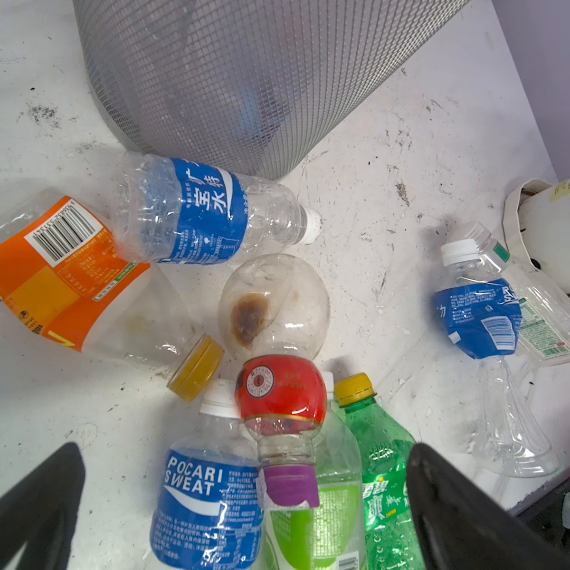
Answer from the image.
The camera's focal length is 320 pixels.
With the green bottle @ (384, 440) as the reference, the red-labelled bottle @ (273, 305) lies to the left in the picture.
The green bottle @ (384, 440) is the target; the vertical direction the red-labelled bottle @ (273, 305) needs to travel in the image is down.
